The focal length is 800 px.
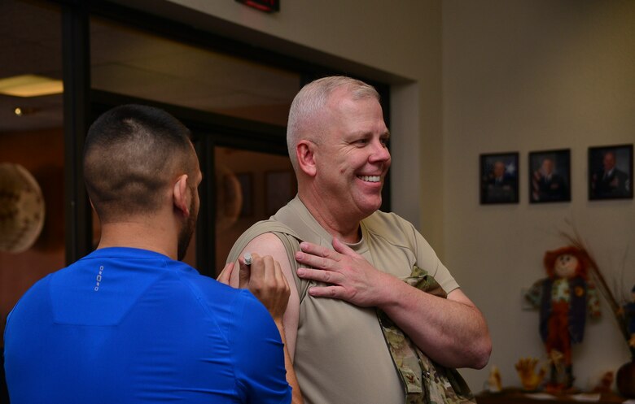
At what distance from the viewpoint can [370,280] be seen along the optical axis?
1.50m

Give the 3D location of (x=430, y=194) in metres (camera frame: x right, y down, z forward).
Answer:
(0.73, -0.05, 5.15)

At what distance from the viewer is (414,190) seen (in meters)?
5.02

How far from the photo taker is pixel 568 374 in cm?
464

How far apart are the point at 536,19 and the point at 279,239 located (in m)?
4.00

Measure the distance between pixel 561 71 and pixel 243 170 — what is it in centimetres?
214

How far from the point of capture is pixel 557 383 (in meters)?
4.69

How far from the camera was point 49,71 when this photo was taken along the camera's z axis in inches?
122

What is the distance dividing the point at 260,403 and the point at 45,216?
2.24m

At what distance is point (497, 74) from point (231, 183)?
6.83 ft

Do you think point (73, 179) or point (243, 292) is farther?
point (73, 179)

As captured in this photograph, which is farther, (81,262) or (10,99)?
(10,99)

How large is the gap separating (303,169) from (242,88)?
99.0 inches

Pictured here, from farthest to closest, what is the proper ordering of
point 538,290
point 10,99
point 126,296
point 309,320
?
point 538,290 → point 10,99 → point 309,320 → point 126,296

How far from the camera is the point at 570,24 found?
16.1 ft

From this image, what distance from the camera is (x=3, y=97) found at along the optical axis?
2.95m

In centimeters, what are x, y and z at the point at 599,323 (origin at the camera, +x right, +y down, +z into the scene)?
(166, 72, 470)

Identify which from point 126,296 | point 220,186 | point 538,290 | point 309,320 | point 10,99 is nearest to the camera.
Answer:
point 126,296

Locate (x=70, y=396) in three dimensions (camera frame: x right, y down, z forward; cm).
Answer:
(-33, 26, 108)

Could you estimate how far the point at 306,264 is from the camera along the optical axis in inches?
59.1

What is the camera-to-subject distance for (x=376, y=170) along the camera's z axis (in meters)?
1.61

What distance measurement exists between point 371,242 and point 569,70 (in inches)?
141

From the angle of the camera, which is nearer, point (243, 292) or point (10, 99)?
point (243, 292)
